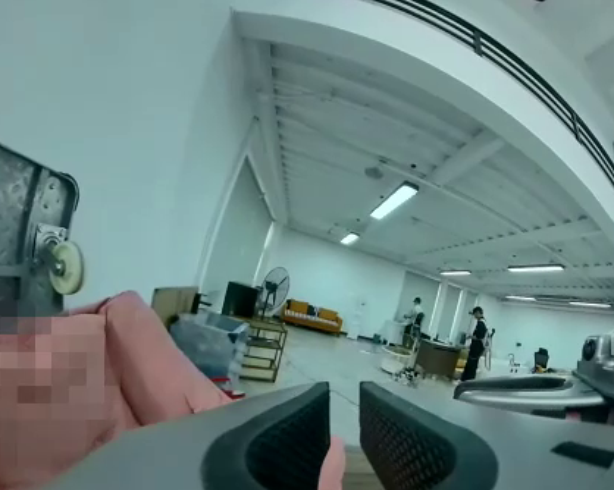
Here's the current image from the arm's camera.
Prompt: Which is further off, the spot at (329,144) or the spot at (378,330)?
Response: spot at (378,330)

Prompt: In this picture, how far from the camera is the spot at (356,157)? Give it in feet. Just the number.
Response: 8.8

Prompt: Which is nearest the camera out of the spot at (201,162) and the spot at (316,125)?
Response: spot at (201,162)

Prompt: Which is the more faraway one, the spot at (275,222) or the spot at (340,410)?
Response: spot at (275,222)

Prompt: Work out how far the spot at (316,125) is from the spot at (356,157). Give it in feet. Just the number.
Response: 2.1

